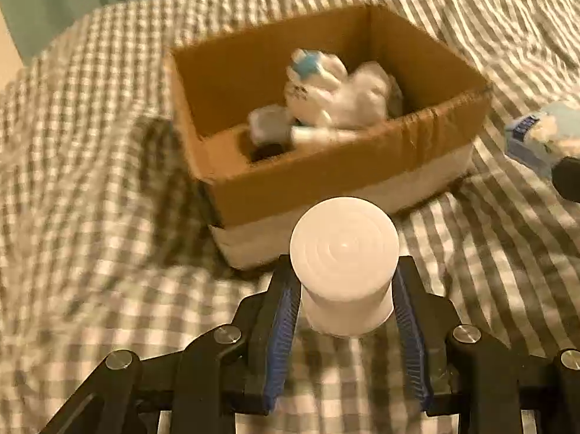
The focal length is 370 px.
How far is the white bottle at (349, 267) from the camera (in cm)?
10.3
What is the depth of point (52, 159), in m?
0.288
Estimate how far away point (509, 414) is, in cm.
5.2
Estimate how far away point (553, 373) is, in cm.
6.4
